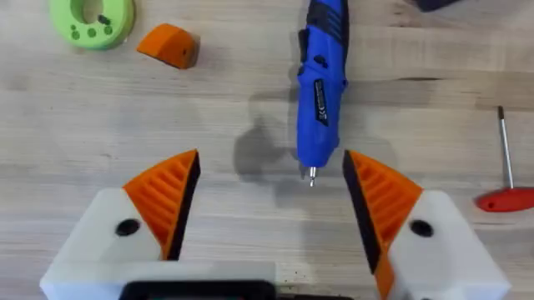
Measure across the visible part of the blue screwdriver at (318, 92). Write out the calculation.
True size ~ 4.7 cm
Edge pixels: (298, 92), (342, 93)
Size in pixels = sqrt((342 - 298)**2 + (93 - 92)**2) = 44 px
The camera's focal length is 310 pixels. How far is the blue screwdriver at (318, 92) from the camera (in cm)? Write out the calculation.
Distance = focal length * true size / size in pixels = 310 * 4.7 / 44 = 33.1 cm
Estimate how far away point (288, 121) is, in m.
0.369
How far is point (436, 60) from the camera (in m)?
0.357
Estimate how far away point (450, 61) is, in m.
0.357
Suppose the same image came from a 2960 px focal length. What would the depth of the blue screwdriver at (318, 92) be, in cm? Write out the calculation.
Distance = focal length * true size / size in pixels = 2960 * 4.7 / 44 = 316.2 cm
